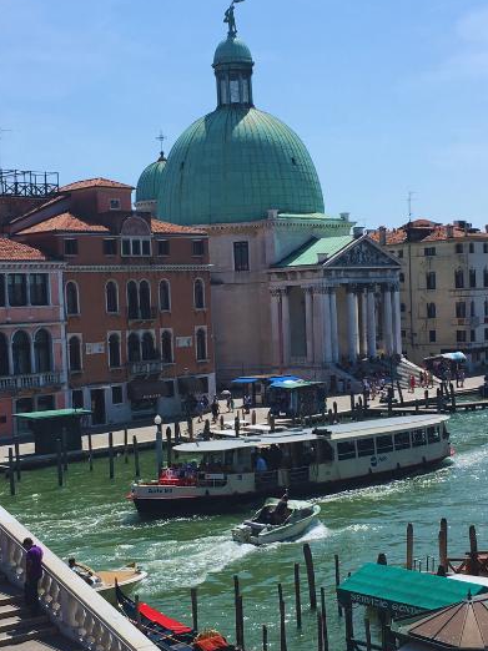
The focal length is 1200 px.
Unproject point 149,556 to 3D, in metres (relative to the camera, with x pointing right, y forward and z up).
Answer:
(-2.65, 33.26, -6.45)

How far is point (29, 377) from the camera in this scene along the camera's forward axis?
178ft

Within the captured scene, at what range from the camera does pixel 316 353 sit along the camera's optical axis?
75266 millimetres

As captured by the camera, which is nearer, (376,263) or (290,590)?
(290,590)

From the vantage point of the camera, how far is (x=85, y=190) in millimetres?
60279

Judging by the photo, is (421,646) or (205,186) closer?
(421,646)

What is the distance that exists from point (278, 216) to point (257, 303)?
5.74 meters

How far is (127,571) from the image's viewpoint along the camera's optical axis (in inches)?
1122

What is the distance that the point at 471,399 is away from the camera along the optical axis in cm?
7296

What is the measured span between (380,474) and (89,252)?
66.9ft

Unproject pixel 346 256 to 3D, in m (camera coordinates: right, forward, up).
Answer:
(6.41, 75.77, 4.33)

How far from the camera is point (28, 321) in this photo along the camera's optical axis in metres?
54.6

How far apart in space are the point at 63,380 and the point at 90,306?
434 cm

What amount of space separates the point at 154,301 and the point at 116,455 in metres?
13.2

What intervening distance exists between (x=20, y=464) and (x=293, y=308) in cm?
3478

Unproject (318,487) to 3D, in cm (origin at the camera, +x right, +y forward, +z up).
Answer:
(266, 4251, -573)

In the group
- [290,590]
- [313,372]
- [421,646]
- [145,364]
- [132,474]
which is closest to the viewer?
[421,646]

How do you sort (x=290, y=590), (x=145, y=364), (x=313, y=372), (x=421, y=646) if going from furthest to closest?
1. (x=313, y=372)
2. (x=145, y=364)
3. (x=290, y=590)
4. (x=421, y=646)

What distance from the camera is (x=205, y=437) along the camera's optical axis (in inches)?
1890

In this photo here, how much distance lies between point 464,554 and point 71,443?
2363 centimetres

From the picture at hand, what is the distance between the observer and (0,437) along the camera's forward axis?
5310cm

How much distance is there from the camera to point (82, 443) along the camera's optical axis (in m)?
52.1

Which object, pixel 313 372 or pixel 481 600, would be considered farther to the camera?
pixel 313 372
